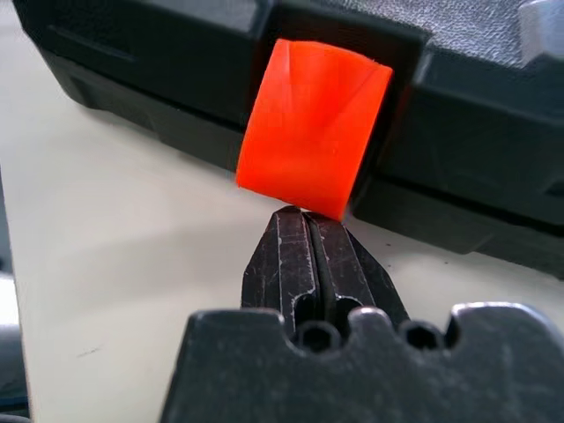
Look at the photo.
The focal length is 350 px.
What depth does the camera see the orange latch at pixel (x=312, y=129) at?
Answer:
8.1 centimetres
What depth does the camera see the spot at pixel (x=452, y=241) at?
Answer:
11.5 centimetres
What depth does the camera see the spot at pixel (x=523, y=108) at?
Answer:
7.5 centimetres
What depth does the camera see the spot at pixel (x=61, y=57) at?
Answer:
12.2 centimetres
